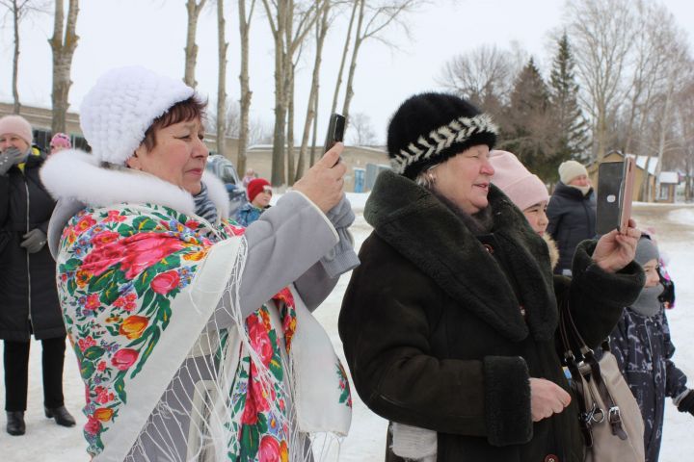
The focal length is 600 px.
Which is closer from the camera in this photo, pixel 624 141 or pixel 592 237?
pixel 592 237

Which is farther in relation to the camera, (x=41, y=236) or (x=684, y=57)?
(x=684, y=57)

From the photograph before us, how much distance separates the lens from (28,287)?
4051 millimetres

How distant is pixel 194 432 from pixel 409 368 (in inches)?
23.9

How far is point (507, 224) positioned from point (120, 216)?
1.22 metres

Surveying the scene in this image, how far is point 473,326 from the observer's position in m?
1.82

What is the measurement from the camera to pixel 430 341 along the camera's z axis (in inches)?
72.0

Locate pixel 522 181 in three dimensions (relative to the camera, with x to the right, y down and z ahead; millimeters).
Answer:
(798, -225, 2729)

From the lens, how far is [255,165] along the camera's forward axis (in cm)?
3959

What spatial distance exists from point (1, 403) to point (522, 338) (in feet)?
13.1

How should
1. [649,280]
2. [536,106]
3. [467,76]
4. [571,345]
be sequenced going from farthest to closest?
[467,76] > [536,106] > [649,280] > [571,345]

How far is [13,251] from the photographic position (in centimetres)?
405

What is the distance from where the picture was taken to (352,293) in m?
1.88

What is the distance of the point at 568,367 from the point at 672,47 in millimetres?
42392

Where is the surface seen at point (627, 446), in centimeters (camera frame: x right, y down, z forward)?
(94, 72, 202)

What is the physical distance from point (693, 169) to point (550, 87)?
99.6 ft

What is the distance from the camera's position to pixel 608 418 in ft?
6.67

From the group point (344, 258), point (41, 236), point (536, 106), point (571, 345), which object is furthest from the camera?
point (536, 106)

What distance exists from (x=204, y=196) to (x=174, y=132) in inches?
11.1

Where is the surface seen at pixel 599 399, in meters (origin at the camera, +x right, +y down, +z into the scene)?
(0.87, 0.58, 2.07)

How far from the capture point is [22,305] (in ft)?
13.1

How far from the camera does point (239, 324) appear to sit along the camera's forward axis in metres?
1.46

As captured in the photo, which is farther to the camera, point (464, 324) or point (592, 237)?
point (592, 237)
